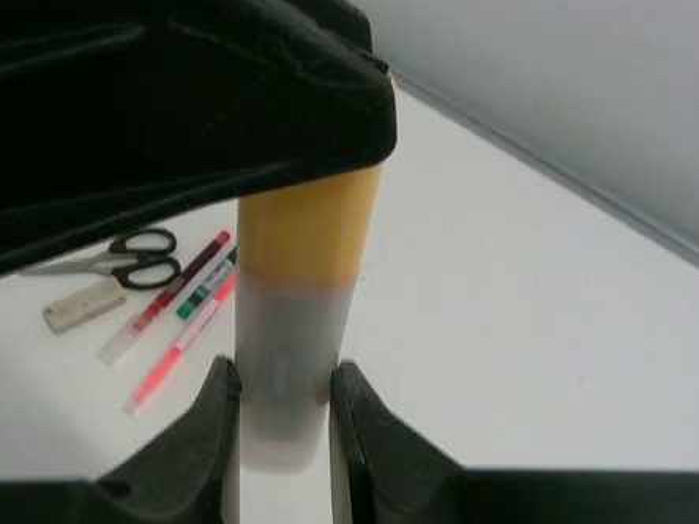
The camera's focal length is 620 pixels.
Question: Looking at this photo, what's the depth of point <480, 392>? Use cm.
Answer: About 44.2 centimeters from the camera.

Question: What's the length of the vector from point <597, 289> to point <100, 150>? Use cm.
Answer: It comes to 50.3 centimeters.

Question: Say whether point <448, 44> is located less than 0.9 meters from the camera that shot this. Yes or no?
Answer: Yes

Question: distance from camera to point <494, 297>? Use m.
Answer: About 0.500 meters from the camera.

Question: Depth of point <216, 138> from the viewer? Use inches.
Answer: The camera is 3.5 inches from point <216, 138>.

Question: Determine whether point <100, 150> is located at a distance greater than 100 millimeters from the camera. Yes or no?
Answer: No

